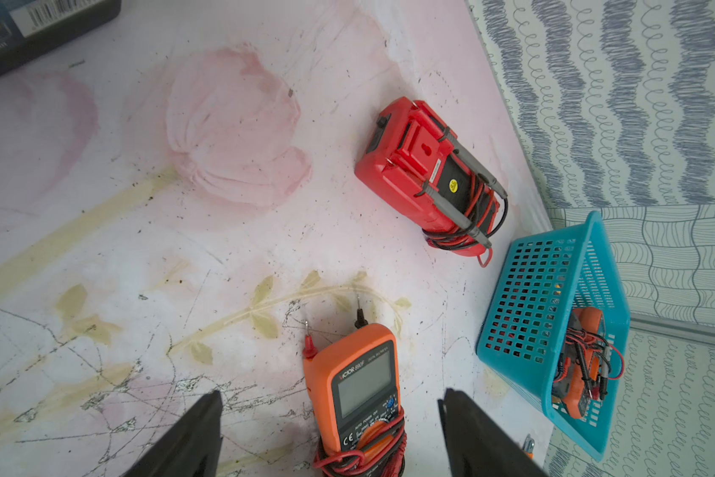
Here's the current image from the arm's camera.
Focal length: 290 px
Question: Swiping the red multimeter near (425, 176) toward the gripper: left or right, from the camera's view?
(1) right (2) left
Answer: 2

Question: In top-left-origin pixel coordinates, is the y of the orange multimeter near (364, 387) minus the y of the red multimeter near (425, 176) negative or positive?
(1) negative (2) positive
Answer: 2

